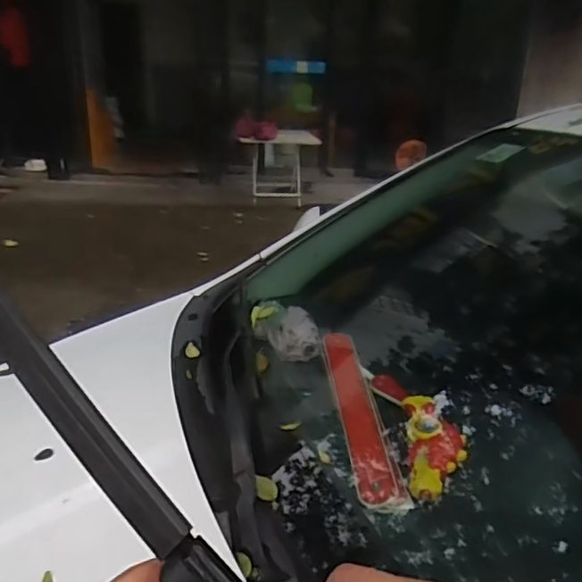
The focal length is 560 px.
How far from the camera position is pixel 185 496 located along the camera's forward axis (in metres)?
0.737

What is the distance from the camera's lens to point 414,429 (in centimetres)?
76.8

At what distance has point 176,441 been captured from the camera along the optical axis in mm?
831

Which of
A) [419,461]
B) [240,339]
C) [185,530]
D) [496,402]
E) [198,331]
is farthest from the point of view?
[496,402]

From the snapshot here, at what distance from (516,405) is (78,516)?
7.360 ft

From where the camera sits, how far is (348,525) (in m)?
0.673

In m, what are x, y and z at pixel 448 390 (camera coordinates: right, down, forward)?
(0.734, 0.464, 2.624)

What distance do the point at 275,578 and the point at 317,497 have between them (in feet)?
0.360

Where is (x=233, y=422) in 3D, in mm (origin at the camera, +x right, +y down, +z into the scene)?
(-86, 197, 841)

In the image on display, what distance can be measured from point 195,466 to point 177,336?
0.439 meters

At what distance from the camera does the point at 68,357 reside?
1069 millimetres

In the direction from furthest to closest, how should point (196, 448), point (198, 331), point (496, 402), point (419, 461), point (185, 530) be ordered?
point (496, 402)
point (198, 331)
point (196, 448)
point (419, 461)
point (185, 530)

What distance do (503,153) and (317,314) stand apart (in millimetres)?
1709

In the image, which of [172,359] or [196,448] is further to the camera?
[172,359]

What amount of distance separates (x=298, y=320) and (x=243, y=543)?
440 mm

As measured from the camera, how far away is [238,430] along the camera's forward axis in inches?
32.30

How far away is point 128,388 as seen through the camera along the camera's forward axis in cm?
95.8

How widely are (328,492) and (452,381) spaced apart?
206.5 cm

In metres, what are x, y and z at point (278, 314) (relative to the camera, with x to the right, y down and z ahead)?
(-0.024, 0.046, 1.106)

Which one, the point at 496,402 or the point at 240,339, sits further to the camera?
the point at 496,402

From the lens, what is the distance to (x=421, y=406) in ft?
2.731

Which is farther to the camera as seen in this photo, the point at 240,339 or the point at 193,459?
the point at 240,339

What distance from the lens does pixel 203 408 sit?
3.061 ft
